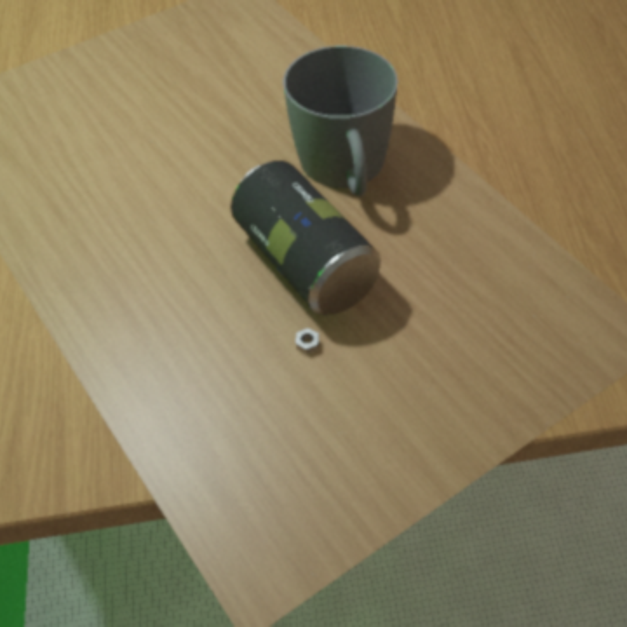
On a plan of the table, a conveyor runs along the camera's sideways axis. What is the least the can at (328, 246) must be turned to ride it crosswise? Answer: 31 deg
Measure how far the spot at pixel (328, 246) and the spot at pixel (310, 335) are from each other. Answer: 7.1 centimeters
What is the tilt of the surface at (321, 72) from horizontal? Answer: 86 deg
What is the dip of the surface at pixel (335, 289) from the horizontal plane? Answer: 90 deg
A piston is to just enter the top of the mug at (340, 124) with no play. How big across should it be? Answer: 9.1 centimeters
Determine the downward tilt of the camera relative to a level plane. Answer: 53 deg
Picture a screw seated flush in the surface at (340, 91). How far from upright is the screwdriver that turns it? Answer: 84 deg
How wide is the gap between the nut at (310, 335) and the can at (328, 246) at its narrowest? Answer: 1.3 centimeters
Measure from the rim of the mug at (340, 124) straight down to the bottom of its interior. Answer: 8.2 centimeters
